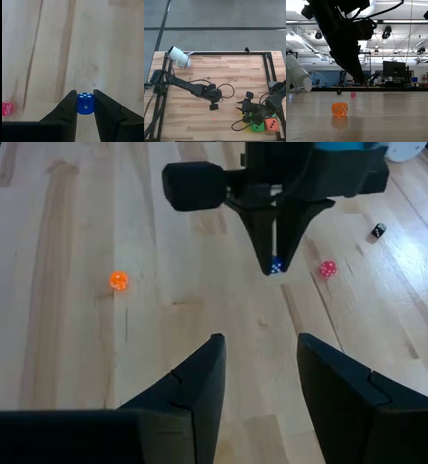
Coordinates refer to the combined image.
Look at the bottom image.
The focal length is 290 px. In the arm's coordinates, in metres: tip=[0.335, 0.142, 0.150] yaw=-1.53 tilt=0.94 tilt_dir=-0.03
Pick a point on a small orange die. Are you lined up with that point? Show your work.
Small orange die: at (118, 280)
Where the gripper would land if lowered vertically: (233, 428)
Offset right in the picture ≈ -0.120 m
Offset up in the picture ≈ 0.131 m
Picture right, in the arm's axes = (cos(yaw), sin(yaw)) = (cos(-1.53), sin(-1.53)) = (0.041, -0.999)
Picture up, in the arm's axes = (-sin(yaw), cos(yaw)) = (0.999, 0.041)
Move = offset right × picture right + offset up × picture up = -0.120 × (0.041, -0.999) + 0.131 × (0.999, 0.041) = (0.126, 0.125) m
Goal = tip + move = (0.335, 0.142) + (0.126, 0.125) = (0.461, 0.267) m
Length of the move = √(0.126² + 0.125²) = 0.177 m
Lined up (within 0.02 m)? 0.177 ≥ 0.02, so no
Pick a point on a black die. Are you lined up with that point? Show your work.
Black die: at (377, 231)
Where the gripper would land if lowered vertically: (233, 428)
Offset right in the picture ≈ 0.195 m
Offset up in the picture ≈ 0.257 m
Picture right, in the arm's axes = (cos(yaw), sin(yaw)) = (cos(-1.53), sin(-1.53)) = (0.041, -0.999)
Picture up, in the arm's axes = (-sin(yaw), cos(yaw)) = (0.999, 0.041)
Move = offset right × picture right + offset up × picture up = 0.195 × (0.041, -0.999) + 0.257 × (0.999, 0.041) = (0.265, -0.184) m
Goal = tip + move = (0.335, 0.142) + (0.265, -0.184) = (0.600, -0.042) m
Length of the move = √(0.265² + (-0.184)²) = 0.323 m
Lined up (within 0.02 m)? 0.323 ≥ 0.02, so no
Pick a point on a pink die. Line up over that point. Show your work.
Pink die: at (328, 269)
Where the gripper would land if lowered vertically: (233, 428)
Offset right in the picture ≈ 0.109 m
Offset up in the picture ≈ 0.177 m
Picture right, in the arm's axes = (cos(yaw), sin(yaw)) = (cos(-1.53), sin(-1.53)) = (0.041, -0.999)
Picture up, in the arm's axes = (-sin(yaw), cos(yaw)) = (0.999, 0.041)
Move = offset right × picture right + offset up × picture up = 0.109 × (0.041, -0.999) + 0.177 × (0.999, 0.041) = (0.181, -0.102) m
Goal = tip + move = (0.335, 0.142) + (0.181, -0.102) = (0.516, 0.040) m
Length of the move = √(0.181² + (-0.102)²) = 0.208 m
Already lined up (within 0.02 m)? 0.208 ≥ 0.02, so no
